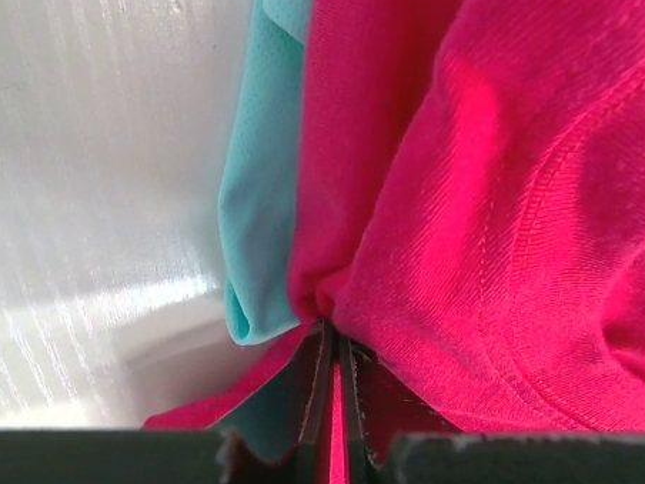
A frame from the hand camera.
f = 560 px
the surface at (311, 386) z distance from camera - 9.6 centimetres
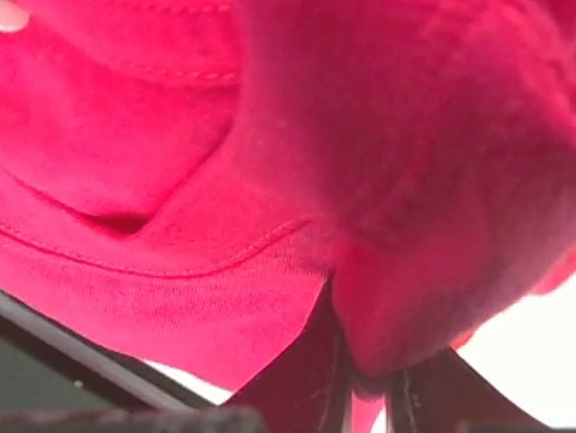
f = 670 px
the surface at (295, 401) z distance from camera - 8.4 centimetres
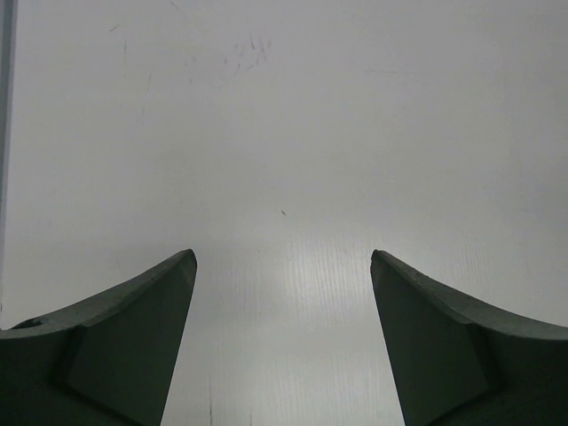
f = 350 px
the surface at (423, 133) z distance from camera - 41.8 centimetres
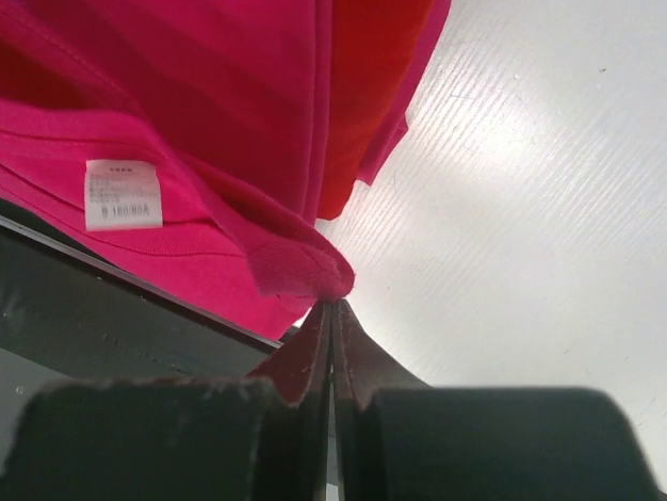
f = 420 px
the surface at (96, 270) z distance from camera - 34.4 centimetres
